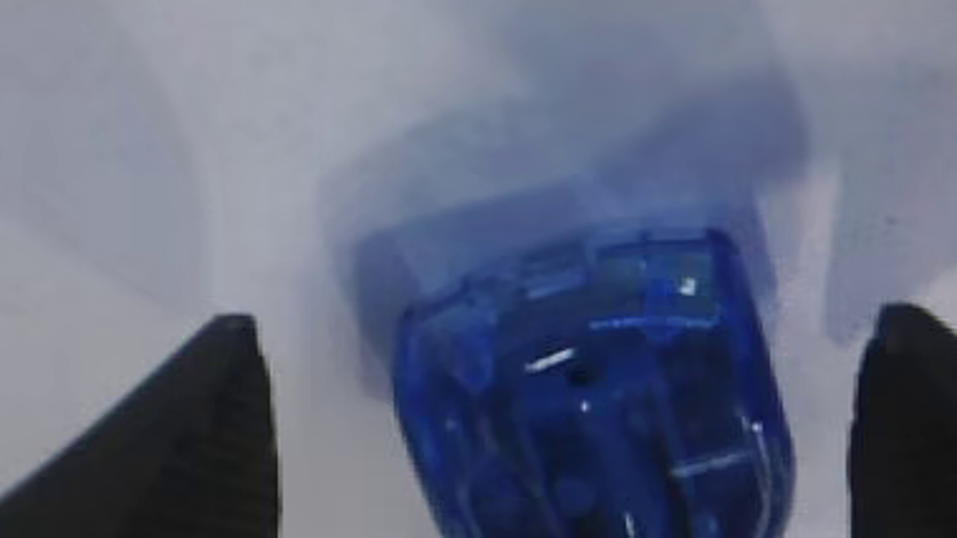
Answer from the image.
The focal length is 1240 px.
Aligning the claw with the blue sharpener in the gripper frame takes 0.3 cm to the right and 0.7 cm down.
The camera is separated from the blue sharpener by 12.2 cm.
